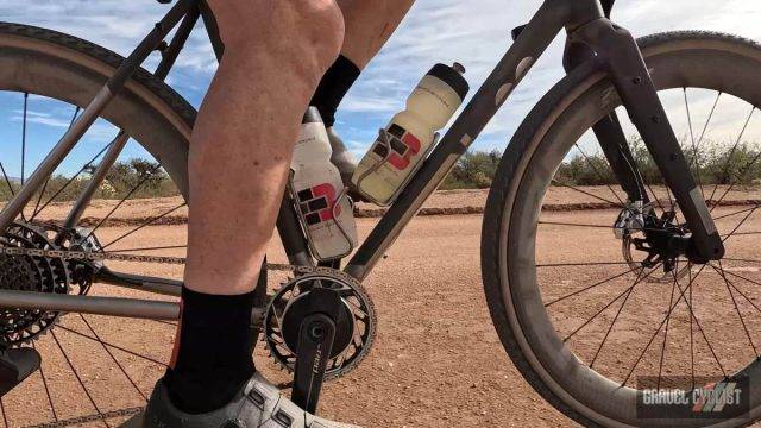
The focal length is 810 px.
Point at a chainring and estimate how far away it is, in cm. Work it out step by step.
Position in the image: (352, 309)
Endpoints: (264, 320), (376, 321)
Span in pixels = √((376 - 264)² + (321 - 320)²) = 112 px
True span ≈ 15.2 cm
Depth = focal length · true span / span in pixels = 810 · 15.2 / 112 = 109.9 cm
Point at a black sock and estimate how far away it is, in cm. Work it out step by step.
Position in the image: (211, 351)
Endpoints: (195, 413), (225, 296)
Span in pixels = √((225 - 195)² + (413 - 296)²) = 121 px
True span ≈ 14.2 cm
Depth = focal length · true span / span in pixels = 810 · 14.2 / 121 = 95.1 cm
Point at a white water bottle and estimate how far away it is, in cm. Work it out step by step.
Position in the image: (321, 193)
Endpoints: (304, 114), (335, 258)
Span in pixels = √((335 - 304)² + (258 - 114)²) = 147 px
True span ≈ 20.3 cm
Depth = focal length · true span / span in pixels = 810 · 20.3 / 147 = 111.9 cm
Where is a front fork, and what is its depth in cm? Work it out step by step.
Position in the image: (647, 126)
Endpoints: (590, 24), (709, 259)
Span in pixels = √((709 - 590)² + (259 - 24)²) = 263 px
True span ≈ 37.2 cm
Depth = focal length · true span / span in pixels = 810 · 37.2 / 263 = 114.6 cm
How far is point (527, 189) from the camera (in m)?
1.108
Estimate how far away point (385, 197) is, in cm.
113.1
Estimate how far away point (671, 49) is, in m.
1.138
